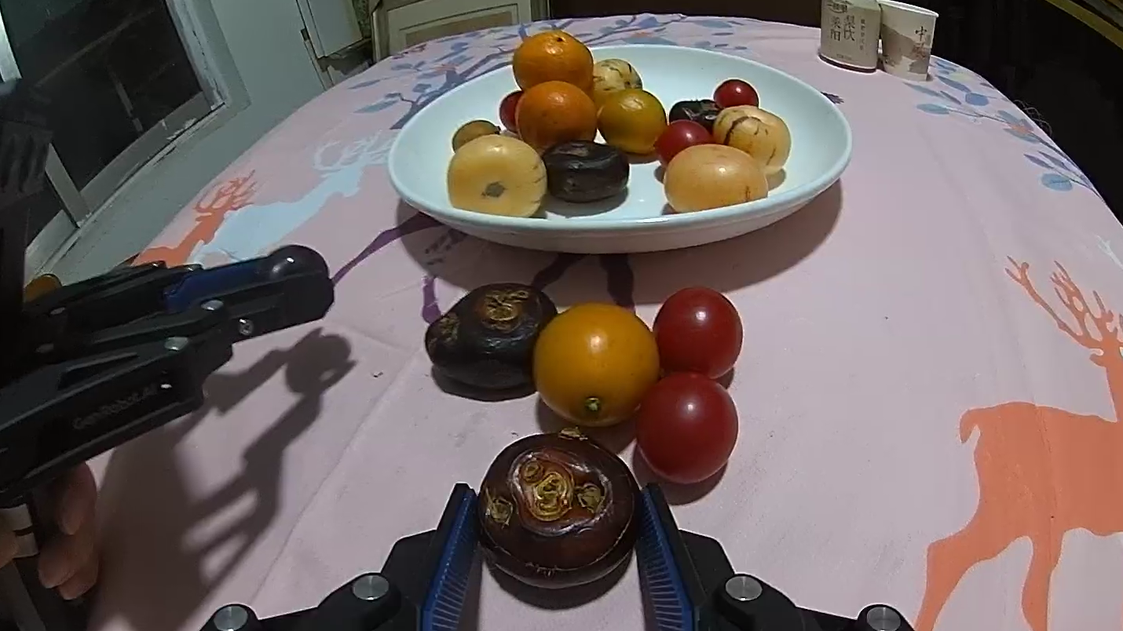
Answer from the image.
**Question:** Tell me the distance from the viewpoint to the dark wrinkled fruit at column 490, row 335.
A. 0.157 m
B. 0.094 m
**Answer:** A

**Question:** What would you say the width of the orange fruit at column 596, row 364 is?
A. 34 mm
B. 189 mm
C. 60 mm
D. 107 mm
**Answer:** A

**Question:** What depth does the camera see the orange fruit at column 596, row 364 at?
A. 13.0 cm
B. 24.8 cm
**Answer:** A

